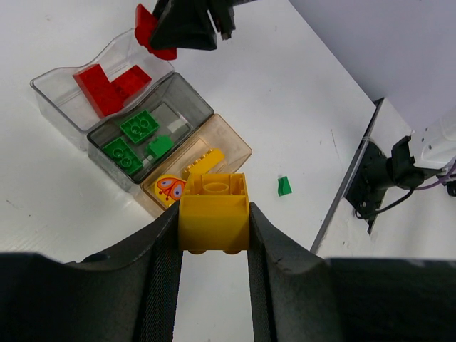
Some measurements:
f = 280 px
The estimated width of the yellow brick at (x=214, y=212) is 0.03 metres.
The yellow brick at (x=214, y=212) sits 0.12 metres from the camera.
